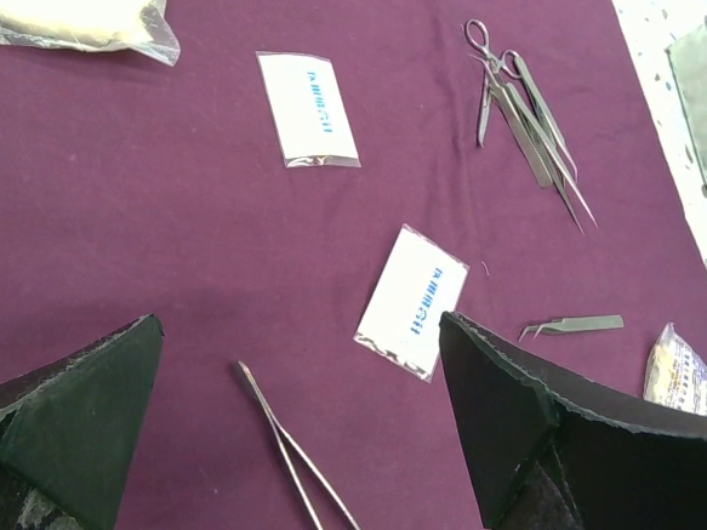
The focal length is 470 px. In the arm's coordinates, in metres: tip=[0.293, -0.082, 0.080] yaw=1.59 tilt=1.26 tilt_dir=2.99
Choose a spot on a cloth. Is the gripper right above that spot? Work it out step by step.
Cloth: pixel (109, 189)
Spot straight below the gripper: (234, 350)
Offset right in the image: about -0.060 m
Offset up in the image: about 0.063 m
Image right, in the arm's axes = (cos(yaw), sin(yaw)) = (cos(1.59), sin(1.59)) = (-0.019, 1.000)
Image up, in the arm's axes = (-sin(yaw), cos(yaw)) = (-1.000, -0.019)
Move = offset right * image right + offset up * image up = -0.060 * (-0.019, 1.000) + 0.063 * (-1.000, -0.019) = (-0.062, -0.061) m
New position = tip + move = (0.293, -0.082) + (-0.062, -0.061) = (0.231, -0.143) m
Length of the move = sqrt((-0.062)^2 + (-0.061)^2) = 0.087 m
Lined up (within 0.02 m)? 0.087 >= 0.02, so no
